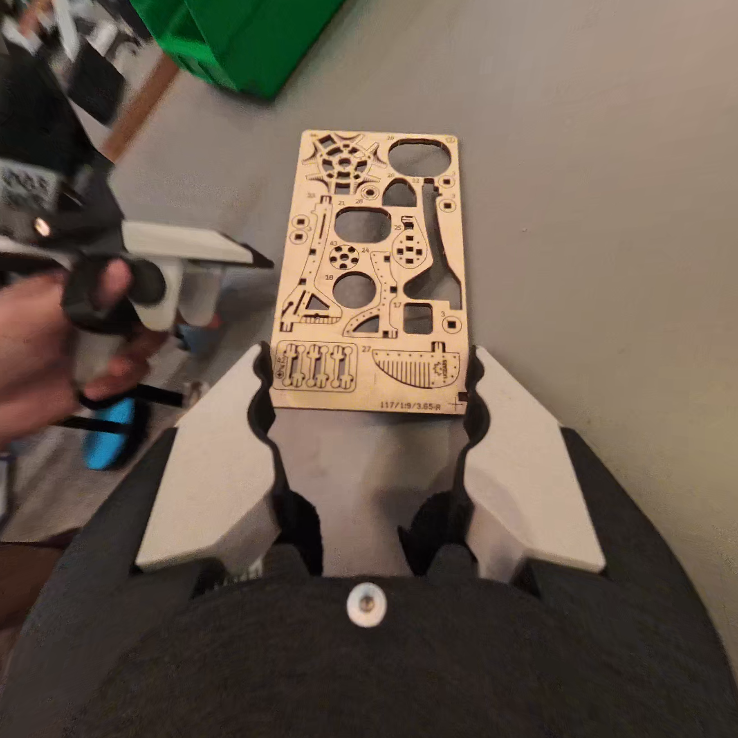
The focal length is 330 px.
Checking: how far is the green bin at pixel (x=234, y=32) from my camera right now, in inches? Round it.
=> 11 inches
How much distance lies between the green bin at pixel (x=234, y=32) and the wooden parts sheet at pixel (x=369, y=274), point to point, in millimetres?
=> 283 millimetres
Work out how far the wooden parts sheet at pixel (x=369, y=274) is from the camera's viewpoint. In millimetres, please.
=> 161 millimetres
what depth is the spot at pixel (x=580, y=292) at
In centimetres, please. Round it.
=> 14 centimetres
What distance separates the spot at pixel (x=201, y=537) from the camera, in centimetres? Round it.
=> 6 centimetres
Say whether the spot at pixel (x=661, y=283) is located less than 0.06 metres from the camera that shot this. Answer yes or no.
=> No
